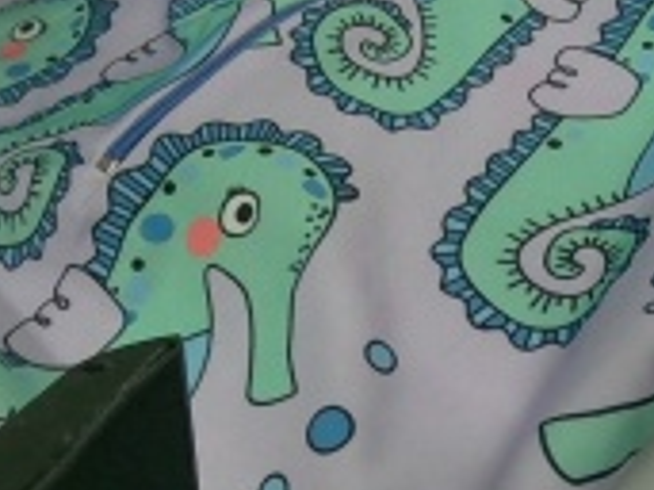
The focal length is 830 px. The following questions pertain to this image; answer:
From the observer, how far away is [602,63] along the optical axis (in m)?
0.18

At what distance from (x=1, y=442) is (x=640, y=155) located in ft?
0.43

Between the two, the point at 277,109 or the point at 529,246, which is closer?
the point at 529,246

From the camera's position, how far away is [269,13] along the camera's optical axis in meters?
0.20

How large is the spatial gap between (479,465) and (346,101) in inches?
3.49

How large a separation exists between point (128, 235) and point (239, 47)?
0.05m

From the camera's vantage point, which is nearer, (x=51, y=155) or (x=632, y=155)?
(x=632, y=155)

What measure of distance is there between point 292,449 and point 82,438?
0.221 feet

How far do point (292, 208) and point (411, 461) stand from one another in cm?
5.8

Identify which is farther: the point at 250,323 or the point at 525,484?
the point at 250,323

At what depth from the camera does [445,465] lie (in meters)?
0.13

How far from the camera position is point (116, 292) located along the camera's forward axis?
0.561ft

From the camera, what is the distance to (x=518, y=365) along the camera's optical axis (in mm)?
138

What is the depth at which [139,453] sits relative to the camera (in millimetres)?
84

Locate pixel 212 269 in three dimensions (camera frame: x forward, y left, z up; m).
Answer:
(0.166, 0.021, -0.005)

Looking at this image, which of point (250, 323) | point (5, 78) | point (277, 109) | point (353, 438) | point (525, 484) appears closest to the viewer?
point (525, 484)

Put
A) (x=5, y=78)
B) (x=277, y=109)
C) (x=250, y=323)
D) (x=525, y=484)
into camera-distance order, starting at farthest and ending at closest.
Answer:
(x=5, y=78), (x=277, y=109), (x=250, y=323), (x=525, y=484)

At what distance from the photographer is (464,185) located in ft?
0.55

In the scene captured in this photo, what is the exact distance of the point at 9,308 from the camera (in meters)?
0.17

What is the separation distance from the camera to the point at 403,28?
201mm

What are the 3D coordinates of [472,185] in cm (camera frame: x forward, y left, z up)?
(16.6, -2.9, 1.2)

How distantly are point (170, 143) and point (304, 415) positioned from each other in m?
0.07

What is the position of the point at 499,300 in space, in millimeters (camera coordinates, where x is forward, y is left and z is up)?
(147, -31, -10)
